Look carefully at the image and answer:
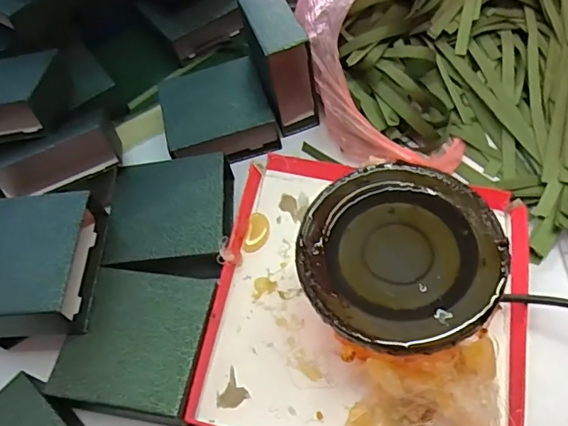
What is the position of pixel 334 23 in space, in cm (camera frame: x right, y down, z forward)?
(4.2, -15.8, 41.9)

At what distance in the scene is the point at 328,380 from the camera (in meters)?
0.33

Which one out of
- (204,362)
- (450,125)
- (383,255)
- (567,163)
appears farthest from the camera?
(450,125)

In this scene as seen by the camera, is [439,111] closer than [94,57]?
Yes

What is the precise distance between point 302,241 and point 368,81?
0.640 feet

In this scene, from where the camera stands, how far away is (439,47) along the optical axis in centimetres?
45.0

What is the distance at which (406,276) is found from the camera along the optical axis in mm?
285

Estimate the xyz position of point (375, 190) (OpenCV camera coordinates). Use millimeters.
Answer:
(56, -14, 312)

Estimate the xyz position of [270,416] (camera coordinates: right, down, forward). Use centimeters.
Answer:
(-0.9, 12.9, 31.9)

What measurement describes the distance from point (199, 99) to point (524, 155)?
27.3cm

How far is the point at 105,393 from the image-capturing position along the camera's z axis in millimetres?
311

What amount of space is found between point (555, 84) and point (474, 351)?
0.26 meters

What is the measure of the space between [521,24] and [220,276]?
342 millimetres

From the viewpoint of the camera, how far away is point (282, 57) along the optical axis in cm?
45.1

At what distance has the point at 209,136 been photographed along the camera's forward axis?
419 mm

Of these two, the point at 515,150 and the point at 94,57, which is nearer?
the point at 515,150

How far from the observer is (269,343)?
343 millimetres

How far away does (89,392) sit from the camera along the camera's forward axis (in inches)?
12.32

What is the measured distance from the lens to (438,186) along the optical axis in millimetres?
307

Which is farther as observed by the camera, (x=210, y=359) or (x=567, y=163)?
(x=567, y=163)

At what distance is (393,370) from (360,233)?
0.262 ft

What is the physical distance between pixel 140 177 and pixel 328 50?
0.19 meters

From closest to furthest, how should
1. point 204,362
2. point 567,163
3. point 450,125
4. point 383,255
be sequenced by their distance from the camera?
point 383,255 < point 204,362 < point 567,163 < point 450,125
